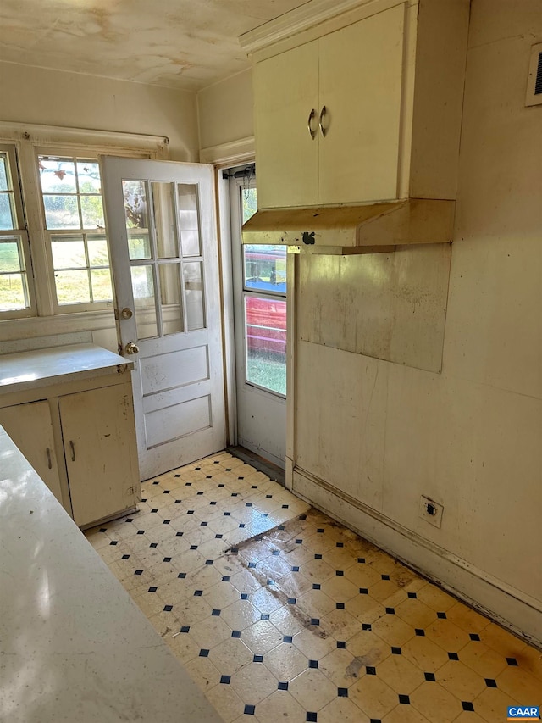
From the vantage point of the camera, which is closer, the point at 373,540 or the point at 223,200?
the point at 373,540

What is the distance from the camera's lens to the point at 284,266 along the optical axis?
314 cm

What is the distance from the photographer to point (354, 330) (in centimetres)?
244

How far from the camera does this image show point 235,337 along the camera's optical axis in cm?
362

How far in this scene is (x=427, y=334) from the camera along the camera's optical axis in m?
2.11

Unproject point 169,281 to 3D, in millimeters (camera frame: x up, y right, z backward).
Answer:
(530, -673, -3193)

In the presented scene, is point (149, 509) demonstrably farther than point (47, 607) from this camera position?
Yes

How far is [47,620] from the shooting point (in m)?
0.93

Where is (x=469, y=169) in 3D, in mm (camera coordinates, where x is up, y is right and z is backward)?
(741, 766, -1851)

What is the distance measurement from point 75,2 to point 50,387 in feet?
5.39

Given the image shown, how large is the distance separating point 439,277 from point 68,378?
1824 mm

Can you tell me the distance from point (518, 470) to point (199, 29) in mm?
2338

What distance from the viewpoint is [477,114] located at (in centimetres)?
180

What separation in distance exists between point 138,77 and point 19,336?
5.54ft

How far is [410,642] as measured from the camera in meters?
1.93

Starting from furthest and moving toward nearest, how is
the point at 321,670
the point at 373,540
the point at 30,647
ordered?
1. the point at 373,540
2. the point at 321,670
3. the point at 30,647

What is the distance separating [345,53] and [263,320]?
1.85m

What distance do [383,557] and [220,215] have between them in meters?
2.38

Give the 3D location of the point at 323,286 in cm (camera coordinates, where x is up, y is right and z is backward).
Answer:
(40, 28, -256)

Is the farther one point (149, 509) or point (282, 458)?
point (282, 458)

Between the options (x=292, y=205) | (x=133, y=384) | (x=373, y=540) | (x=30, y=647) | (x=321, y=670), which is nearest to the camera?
(x=30, y=647)

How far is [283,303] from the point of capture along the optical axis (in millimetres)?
3189

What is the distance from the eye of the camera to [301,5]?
1.88 metres
